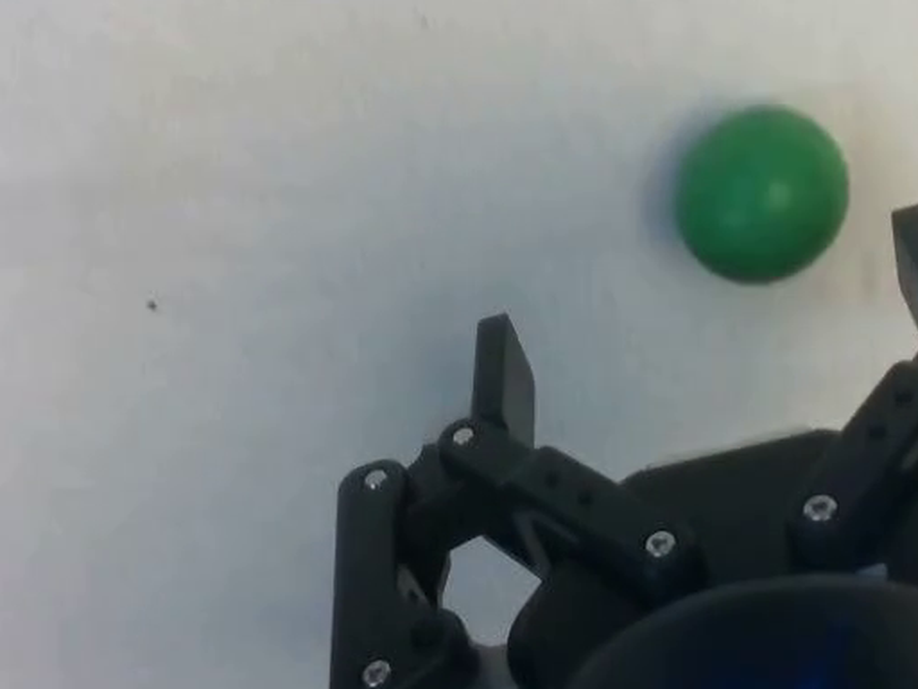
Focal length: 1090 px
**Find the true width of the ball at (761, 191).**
Just about 4.3 centimetres.

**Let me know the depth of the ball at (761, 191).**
26.1 centimetres, roughly.

